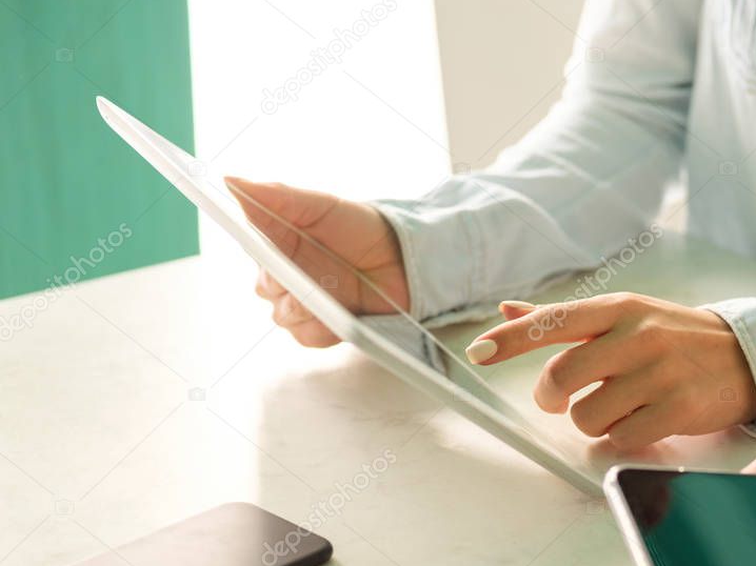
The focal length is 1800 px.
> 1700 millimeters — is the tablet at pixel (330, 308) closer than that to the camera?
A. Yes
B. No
A.
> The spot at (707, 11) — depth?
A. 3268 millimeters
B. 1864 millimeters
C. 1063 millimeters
C.
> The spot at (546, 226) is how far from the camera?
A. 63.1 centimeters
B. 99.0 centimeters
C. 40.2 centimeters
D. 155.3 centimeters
B.
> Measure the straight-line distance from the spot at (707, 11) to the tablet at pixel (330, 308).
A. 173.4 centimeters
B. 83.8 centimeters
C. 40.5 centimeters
C.
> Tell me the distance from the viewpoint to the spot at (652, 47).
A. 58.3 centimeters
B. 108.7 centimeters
B.
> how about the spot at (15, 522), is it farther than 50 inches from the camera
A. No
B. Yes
A.
